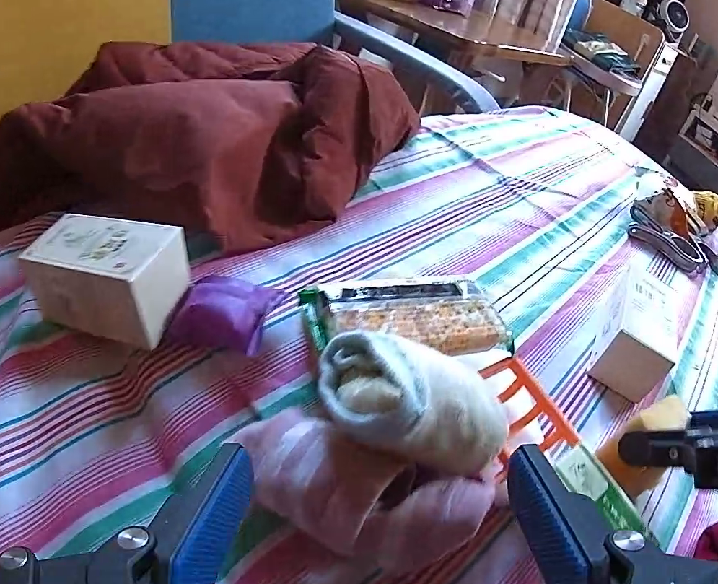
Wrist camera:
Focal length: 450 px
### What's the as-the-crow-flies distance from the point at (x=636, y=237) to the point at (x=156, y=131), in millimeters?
Best guess: 509mm.

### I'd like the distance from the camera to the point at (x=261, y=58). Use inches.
23.4in from the camera.

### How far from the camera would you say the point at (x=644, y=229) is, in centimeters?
It's about 44.7cm away.

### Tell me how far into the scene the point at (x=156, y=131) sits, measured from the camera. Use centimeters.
It's about 27.5cm away.

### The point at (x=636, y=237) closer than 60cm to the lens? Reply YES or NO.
YES

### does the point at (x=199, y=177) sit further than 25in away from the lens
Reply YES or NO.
NO

